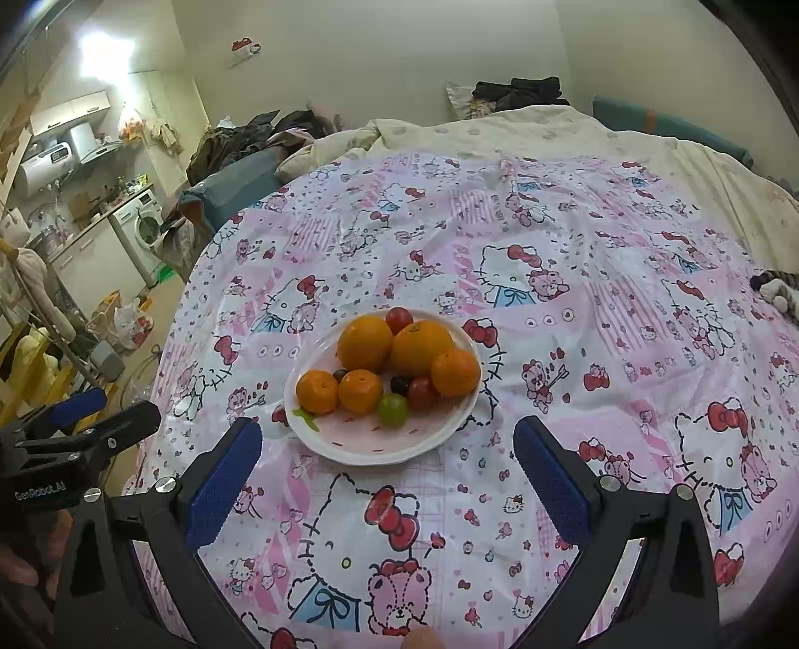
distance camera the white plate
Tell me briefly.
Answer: The white plate sits about 27.0 cm away.
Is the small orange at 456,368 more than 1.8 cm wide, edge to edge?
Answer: yes
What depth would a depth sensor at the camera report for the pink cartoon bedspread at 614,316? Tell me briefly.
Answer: It's about 27.5 cm away.
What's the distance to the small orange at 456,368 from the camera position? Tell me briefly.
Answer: About 25.1 cm from the camera.
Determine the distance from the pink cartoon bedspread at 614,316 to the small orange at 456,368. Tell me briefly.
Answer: Roughly 20.3 cm in a straight line.
